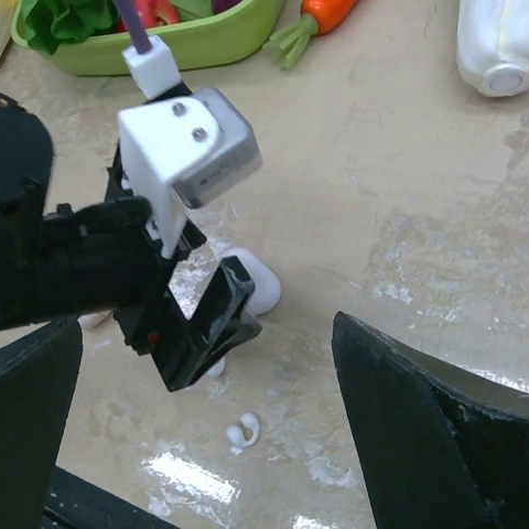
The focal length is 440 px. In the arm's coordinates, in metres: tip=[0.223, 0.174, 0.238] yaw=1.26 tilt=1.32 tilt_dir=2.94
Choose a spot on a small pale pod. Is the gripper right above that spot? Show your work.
Small pale pod: at (250, 421)
Where the gripper would land: (317, 403)
Error right in the image ≈ -0.053 m
Error up in the image ≈ -0.012 m
Image right, in the arm's axes = (cos(yaw), sin(yaw)) = (cos(1.26), sin(1.26)) = (0.306, 0.952)
Image up, in the arm's axes = (-sin(yaw), cos(yaw)) = (-0.952, 0.306)
Move = error right * image right + error up * image up = -0.053 * (0.306, 0.952) + (-0.012) * (-0.952, 0.306) = (-0.005, -0.054) m
Goal = tip + move = (0.223, 0.174) + (-0.005, -0.054) = (0.218, 0.120) m
Distance to move = sqrt((-0.005)^2 + (-0.054)^2) = 0.054 m
Lined up (within 0.02 m)? 0.054 >= 0.02, so no
